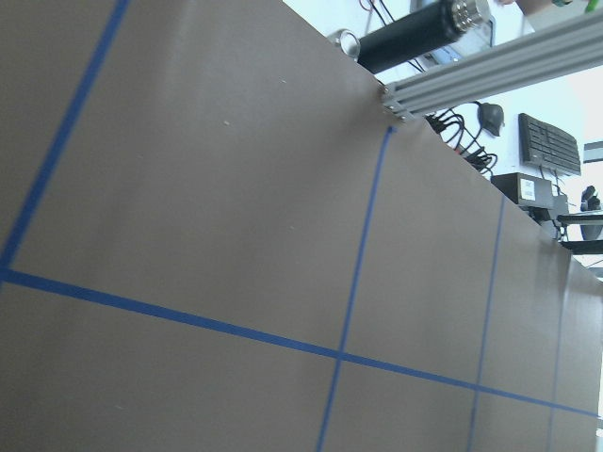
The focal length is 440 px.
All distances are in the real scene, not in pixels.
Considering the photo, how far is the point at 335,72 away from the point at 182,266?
34.1 cm

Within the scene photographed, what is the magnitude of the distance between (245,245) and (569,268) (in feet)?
3.394

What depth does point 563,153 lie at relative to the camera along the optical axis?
4.609ft

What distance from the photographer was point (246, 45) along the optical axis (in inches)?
19.82

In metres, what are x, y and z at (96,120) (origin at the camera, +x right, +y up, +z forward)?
(-0.184, 0.097, 0.392)

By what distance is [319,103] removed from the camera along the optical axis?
0.578 meters

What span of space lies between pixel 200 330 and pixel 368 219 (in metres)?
0.296

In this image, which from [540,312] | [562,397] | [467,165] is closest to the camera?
[467,165]

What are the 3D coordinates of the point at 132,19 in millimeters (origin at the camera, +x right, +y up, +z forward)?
(-162, 200, 418)

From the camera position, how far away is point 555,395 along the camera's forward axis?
1075 mm

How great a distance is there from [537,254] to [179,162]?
0.905 metres

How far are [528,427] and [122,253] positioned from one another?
96.4 centimetres

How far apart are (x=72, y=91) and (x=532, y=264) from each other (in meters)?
0.988

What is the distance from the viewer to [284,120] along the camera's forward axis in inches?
21.08

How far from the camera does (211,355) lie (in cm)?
45.7

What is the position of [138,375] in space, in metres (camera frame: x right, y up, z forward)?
(-0.151, -0.137, 0.407)

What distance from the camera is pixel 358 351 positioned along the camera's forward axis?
60.4 centimetres

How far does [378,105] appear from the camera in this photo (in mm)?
657

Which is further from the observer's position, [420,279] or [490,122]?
[490,122]

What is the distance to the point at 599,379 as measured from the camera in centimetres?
130.4

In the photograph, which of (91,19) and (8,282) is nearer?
(8,282)

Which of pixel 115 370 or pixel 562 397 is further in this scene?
pixel 562 397

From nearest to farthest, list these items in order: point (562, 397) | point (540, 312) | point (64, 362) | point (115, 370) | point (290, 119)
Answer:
1. point (64, 362)
2. point (115, 370)
3. point (290, 119)
4. point (540, 312)
5. point (562, 397)
